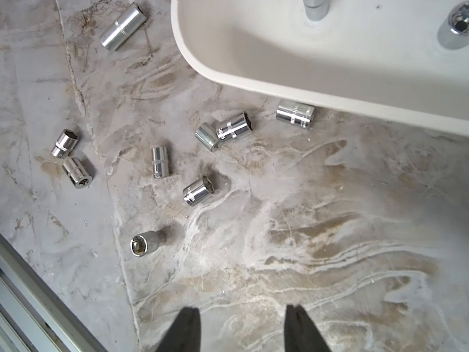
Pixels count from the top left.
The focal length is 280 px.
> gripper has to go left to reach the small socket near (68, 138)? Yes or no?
Yes.
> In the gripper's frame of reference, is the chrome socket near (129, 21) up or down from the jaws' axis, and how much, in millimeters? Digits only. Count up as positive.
78
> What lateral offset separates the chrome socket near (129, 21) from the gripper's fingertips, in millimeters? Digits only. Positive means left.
107
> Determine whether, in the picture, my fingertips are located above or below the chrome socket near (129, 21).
Below.
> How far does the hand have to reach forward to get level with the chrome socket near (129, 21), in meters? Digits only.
0.221
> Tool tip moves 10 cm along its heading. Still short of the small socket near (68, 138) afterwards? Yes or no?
Yes.
